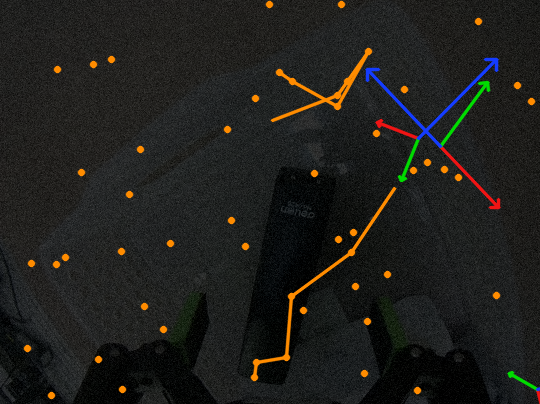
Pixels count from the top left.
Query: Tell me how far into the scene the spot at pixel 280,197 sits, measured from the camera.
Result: 0.15 m
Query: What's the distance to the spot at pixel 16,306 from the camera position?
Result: 0.49 m
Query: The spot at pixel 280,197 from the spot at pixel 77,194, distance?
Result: 0.17 m
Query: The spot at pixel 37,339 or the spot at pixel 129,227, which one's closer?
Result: the spot at pixel 129,227
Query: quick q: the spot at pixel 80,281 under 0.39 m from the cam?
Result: yes
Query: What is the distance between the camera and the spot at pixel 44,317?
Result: 0.48 m
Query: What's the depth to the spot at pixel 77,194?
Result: 0.21 m
